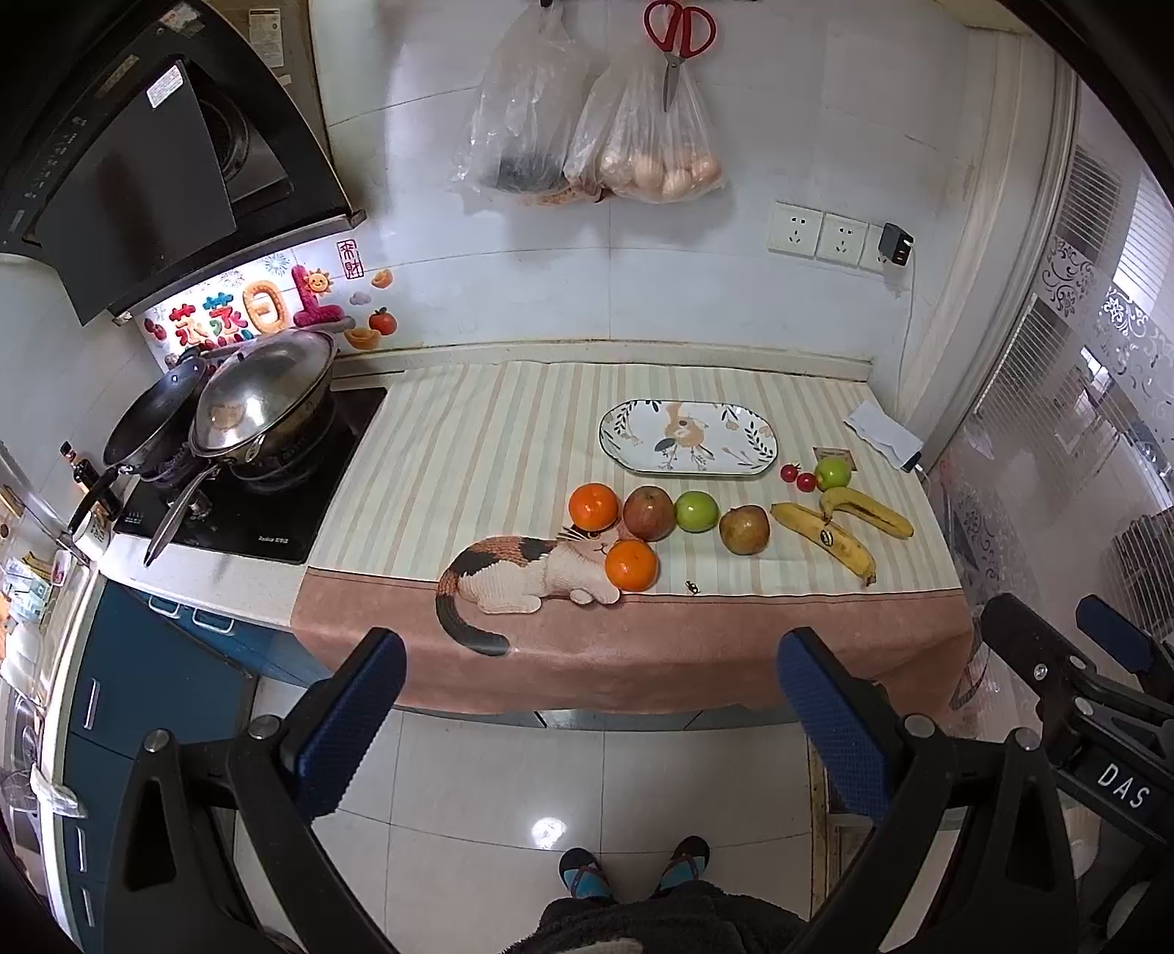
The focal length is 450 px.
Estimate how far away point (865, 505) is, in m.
0.583
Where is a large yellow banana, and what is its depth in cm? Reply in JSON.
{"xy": [797, 518], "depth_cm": 57.9}
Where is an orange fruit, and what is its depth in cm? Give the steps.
Position in the image: (629, 564)
Edge pixels: (604, 565), (657, 565)
Size in pixels = 657 - 604 = 53 px
True size ~ 6.3 cm
Depth = focal length * true size / size in pixels = 450 * 6.3 / 53 = 53.5 cm
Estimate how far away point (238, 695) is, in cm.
102.6
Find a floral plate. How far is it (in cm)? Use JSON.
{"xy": [711, 439], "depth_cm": 69.6}
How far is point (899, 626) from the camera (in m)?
0.487
